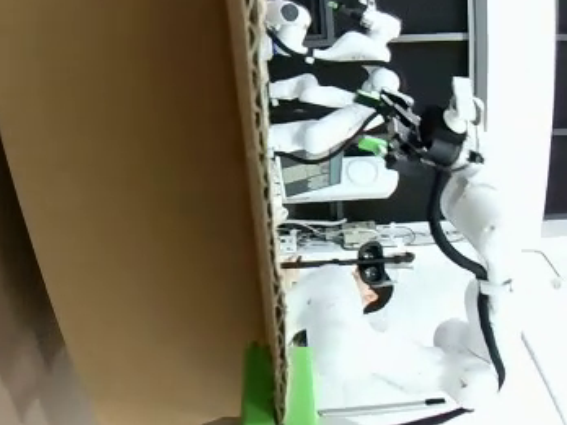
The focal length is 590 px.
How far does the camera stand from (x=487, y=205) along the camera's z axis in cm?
90.5

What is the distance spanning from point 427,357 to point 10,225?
1030 millimetres

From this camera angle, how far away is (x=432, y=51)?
448.9 centimetres

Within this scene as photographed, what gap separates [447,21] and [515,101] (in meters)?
0.862

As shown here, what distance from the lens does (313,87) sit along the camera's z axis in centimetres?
295.3

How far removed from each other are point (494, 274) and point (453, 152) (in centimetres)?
22.1

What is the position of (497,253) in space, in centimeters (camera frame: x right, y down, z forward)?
(34.5, 6.4, 90.7)

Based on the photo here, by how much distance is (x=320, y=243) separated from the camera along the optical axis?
4.842 metres

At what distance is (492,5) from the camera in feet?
13.742

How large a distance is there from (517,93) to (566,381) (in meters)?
2.317

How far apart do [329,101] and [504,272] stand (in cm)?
205.7

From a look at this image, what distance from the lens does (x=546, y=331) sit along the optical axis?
12.762ft

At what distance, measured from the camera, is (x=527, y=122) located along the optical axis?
460.8 centimetres

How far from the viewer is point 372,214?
508.9cm

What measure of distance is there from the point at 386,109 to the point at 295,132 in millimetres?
1250

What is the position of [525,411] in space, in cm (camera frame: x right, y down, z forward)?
(150.7, 121.4, 330.2)

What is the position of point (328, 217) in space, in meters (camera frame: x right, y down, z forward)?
(0.388, 0.041, 5.087)

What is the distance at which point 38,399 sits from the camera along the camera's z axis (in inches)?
12.19
